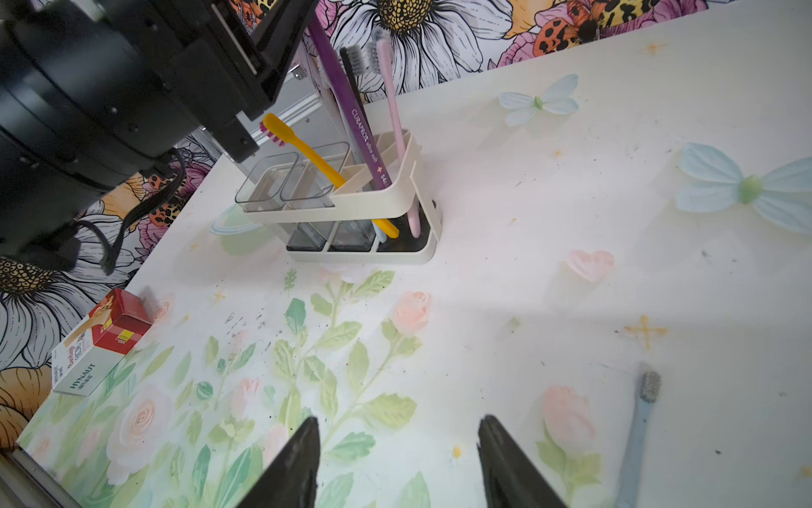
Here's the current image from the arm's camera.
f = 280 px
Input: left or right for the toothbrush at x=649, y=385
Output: right
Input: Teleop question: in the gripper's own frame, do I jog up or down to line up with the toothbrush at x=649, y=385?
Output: down
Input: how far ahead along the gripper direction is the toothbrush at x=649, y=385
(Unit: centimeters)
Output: 8.9
